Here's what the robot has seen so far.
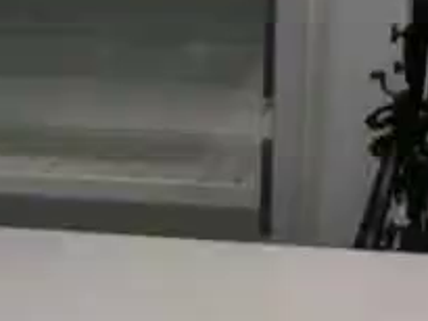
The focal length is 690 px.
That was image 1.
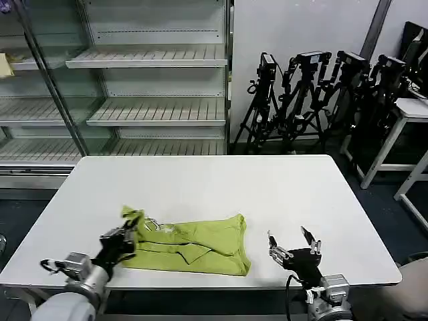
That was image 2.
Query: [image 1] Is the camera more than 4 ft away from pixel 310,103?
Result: Yes
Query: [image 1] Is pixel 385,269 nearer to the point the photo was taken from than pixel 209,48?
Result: Yes
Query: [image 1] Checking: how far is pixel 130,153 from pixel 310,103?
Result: Approx. 1.6 ft
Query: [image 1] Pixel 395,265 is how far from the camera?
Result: Approx. 2.2 ft
